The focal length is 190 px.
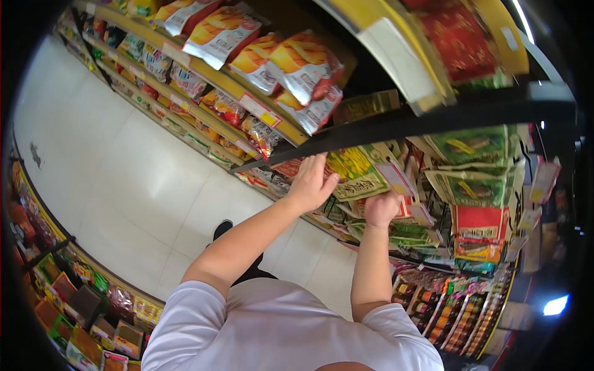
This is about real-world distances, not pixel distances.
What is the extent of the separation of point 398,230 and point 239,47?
73.0 cm

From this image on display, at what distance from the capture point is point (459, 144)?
0.632ft

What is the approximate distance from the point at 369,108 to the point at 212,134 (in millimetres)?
623

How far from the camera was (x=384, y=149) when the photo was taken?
319 mm

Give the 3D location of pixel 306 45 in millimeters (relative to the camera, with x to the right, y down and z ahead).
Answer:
(13, -214, 235)

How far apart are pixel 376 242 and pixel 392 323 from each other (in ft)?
0.62

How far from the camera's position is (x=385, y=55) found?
13.6 cm

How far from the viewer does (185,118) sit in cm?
68.8

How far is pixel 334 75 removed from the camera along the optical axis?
27.3 centimetres

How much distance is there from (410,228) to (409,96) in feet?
1.92

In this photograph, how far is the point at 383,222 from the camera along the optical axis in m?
0.38

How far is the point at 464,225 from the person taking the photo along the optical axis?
0.34 meters

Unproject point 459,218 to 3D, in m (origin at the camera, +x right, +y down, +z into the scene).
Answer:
(0.411, 0.085, 0.348)

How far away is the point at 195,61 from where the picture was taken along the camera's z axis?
0.27 metres

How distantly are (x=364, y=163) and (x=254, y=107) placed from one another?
0.25m

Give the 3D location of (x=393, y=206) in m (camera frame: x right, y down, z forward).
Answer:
(0.198, 0.044, 0.358)

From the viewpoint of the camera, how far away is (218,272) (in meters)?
0.28

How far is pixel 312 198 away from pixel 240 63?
29.3 cm
